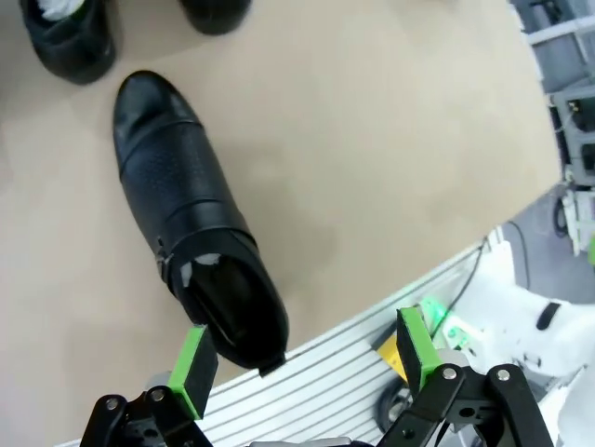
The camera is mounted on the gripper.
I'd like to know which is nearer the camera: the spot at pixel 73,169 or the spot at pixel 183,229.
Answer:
The spot at pixel 183,229
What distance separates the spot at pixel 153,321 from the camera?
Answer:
About 304 millimeters
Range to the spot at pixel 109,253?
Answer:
About 284 millimeters
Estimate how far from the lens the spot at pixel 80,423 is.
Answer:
About 289 millimeters
